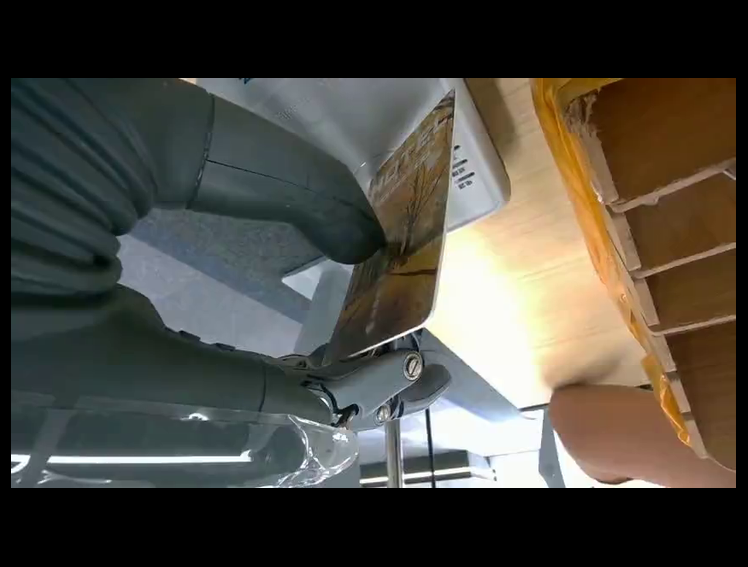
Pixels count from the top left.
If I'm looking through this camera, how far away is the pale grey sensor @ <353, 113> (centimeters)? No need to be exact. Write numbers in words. Sixteen centimetres
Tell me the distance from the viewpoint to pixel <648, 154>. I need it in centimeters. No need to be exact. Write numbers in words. Eleven centimetres
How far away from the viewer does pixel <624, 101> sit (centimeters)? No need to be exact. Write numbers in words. Twelve centimetres
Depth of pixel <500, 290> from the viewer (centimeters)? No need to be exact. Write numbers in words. Twenty-nine centimetres
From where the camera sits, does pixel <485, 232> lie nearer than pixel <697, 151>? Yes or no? No
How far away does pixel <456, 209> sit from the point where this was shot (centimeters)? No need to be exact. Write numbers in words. Eighteen centimetres
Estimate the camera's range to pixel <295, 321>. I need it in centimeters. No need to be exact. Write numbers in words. One hundred ninety centimetres
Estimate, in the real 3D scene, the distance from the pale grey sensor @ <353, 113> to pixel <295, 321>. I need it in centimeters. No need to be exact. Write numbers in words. One hundred eighty-one centimetres
